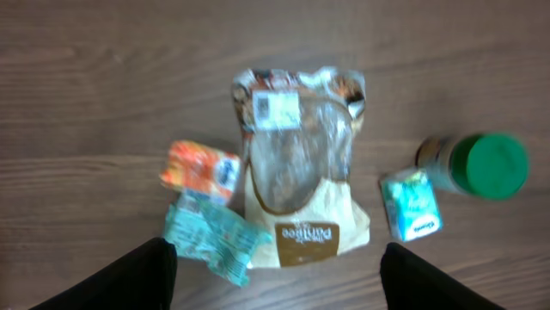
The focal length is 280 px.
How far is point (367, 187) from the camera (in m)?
0.346
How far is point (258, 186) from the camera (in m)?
0.321
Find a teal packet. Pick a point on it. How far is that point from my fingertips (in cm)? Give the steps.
Where the fingertips would meet: pixel (273, 254), depth ≈ 9.5 cm
Teal packet: pixel (415, 220), depth ≈ 32.2 cm
Forward = object depth − fingertip depth = 32.2 − 9.5 = 22.7 cm
Right of the fingertips ≈ 16.2 cm
Down from the fingertips ≈ 4.1 cm
Distance = √(forward² + right² + down²) = √(22.7² + 16.2² + 4.1²) = 28.2 cm
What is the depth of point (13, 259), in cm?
31.0
